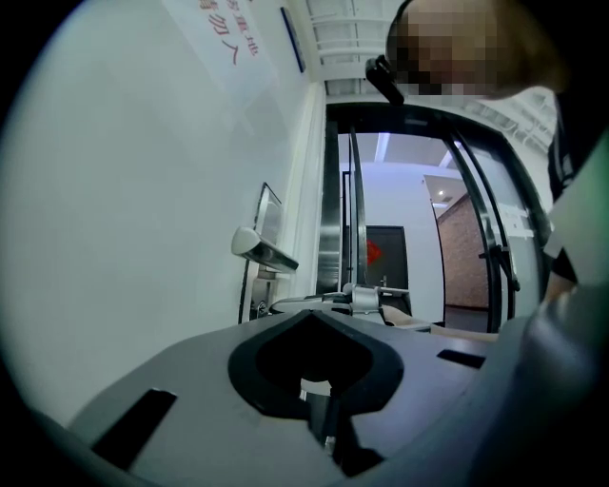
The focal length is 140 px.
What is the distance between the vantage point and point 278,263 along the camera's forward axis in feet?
0.474

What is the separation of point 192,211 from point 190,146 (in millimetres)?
62

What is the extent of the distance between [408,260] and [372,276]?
95.2cm

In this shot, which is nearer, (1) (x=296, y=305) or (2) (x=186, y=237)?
(2) (x=186, y=237)

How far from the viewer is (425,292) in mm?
2612

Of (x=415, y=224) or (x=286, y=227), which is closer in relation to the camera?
(x=286, y=227)

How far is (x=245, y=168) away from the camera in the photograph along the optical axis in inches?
7.16

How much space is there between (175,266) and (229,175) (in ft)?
0.391

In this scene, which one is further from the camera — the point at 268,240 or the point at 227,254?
the point at 268,240

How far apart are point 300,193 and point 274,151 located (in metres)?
0.105

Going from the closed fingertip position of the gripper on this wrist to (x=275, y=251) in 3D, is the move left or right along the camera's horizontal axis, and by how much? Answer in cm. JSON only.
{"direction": "left", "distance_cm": 3.4}

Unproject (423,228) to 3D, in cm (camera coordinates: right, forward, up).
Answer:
(291.8, 294.7, 34.3)

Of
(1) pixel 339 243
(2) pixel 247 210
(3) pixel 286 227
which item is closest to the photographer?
(2) pixel 247 210

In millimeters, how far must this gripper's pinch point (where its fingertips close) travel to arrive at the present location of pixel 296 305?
71

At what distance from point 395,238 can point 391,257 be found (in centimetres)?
46.9

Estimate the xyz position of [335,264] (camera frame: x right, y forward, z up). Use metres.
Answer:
(0.122, 0.576, -0.091)

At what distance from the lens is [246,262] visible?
192 millimetres

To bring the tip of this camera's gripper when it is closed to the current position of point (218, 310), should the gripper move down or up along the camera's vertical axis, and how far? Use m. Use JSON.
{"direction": "down", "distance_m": 0.024}

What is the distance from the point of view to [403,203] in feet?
10.417

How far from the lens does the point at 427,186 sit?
10.364 ft

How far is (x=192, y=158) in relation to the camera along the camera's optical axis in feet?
0.333

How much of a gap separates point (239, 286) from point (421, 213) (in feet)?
13.908

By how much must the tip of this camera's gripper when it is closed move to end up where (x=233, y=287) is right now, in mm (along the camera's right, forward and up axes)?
(-99, 56, -4)

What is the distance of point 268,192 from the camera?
238 millimetres

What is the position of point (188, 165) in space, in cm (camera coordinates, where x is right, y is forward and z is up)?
(-10.6, 10.0, 7.0)

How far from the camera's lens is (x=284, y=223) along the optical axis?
0.957 ft

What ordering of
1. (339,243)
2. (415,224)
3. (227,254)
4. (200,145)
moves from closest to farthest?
(200,145) < (227,254) < (339,243) < (415,224)
